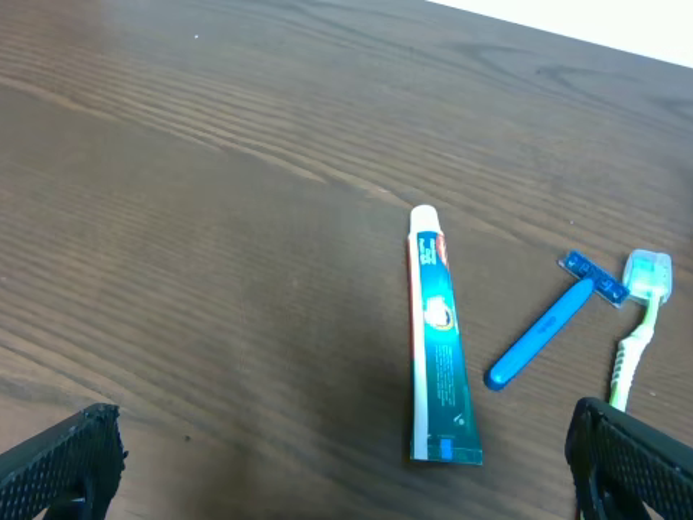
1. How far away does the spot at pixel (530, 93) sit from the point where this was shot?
Maybe 43.5 centimeters.
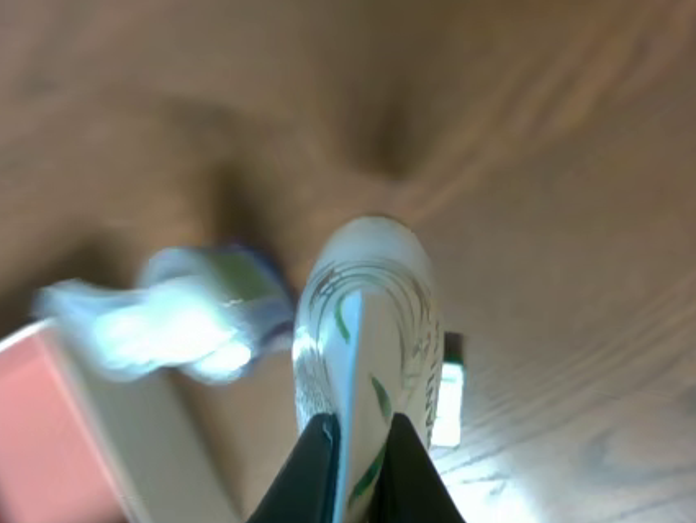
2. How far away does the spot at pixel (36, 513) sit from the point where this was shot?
Maybe 42.6 centimeters.
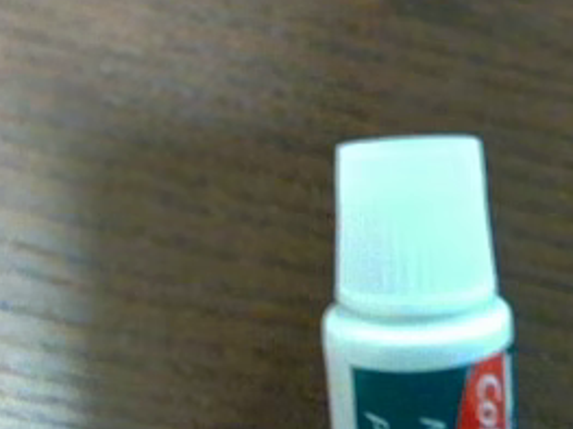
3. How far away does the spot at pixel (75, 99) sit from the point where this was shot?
Maybe 9.5 centimeters.
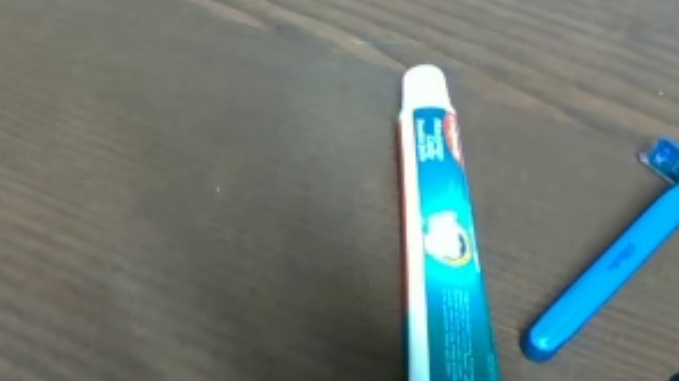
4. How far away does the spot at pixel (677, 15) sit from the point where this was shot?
Maybe 37.0 centimeters.
